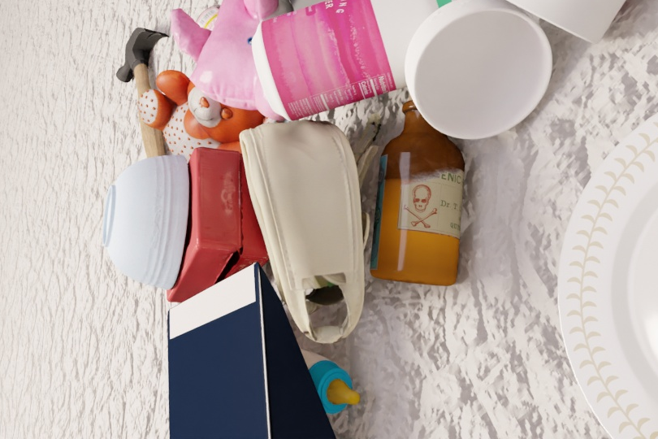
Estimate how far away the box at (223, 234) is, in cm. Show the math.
Edges: (208, 148), (180, 302)
Physical size ≈ 17.0 cm
Apparent size = √((208 - 180)² + (302 - 148)²) = 157 px
Focal length ≈ 750 px
Distance from the camera = focal length × physical size / apparent size = 750 × 17.0 / 157 = 81.2 cm
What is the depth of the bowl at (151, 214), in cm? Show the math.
Edges: (158, 156), (142, 284)
Physical size ≈ 14.0 cm
Apparent size = √((158 - 142)² + (284 - 156)²) = 129 px
Distance from the camera = focal length × physical size / apparent size = 750 × 14.0 / 129 = 81.4 cm
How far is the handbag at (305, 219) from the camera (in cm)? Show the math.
Edges: (288, 122), (335, 342)
Physical size ≈ 19.3 cm
Apparent size = √((335 - 288)² + (342 - 122)²) = 225 px
Distance from the camera = focal length × physical size / apparent size = 750 × 19.3 / 225 = 64.3 cm
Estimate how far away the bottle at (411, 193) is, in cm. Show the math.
Edges: (411, 100), (392, 280)
Physical size ≈ 14.5 cm
Apparent size = √((411 - 392)² + (280 - 100)²) = 181 px
Distance from the camera = focal length × physical size / apparent size = 750 × 14.5 / 181 = 60.1 cm
